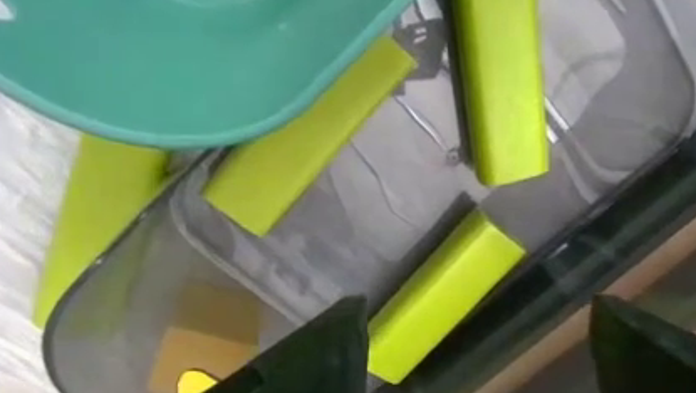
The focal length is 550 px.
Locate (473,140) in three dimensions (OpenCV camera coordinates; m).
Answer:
(0.044, -0.019, 0.185)

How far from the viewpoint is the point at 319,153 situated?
18.2 cm

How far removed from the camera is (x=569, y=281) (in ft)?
0.697

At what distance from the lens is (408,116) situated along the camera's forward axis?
194 millimetres

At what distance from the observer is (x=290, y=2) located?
16.2cm

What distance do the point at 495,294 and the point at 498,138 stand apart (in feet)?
0.247

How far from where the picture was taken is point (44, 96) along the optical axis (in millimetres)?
106

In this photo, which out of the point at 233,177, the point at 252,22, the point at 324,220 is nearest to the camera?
the point at 252,22

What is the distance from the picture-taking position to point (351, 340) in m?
0.091

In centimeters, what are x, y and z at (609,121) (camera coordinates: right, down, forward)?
(10.1, -2.9, 20.0)

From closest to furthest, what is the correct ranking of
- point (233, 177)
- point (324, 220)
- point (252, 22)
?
point (252, 22)
point (233, 177)
point (324, 220)

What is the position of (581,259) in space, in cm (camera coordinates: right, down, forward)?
(9.6, 2.6, 21.3)

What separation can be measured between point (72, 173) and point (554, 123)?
167mm

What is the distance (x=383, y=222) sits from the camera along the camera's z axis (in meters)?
0.209

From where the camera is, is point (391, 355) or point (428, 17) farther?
point (391, 355)

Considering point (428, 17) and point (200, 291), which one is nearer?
point (428, 17)

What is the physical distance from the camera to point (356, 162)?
0.199 metres

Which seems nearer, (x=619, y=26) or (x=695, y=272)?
(x=619, y=26)

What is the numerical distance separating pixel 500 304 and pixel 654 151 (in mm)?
88

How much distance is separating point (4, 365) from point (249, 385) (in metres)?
0.193

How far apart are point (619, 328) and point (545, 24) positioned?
0.132 meters

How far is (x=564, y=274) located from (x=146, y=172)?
0.526ft

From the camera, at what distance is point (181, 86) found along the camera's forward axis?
0.124 meters
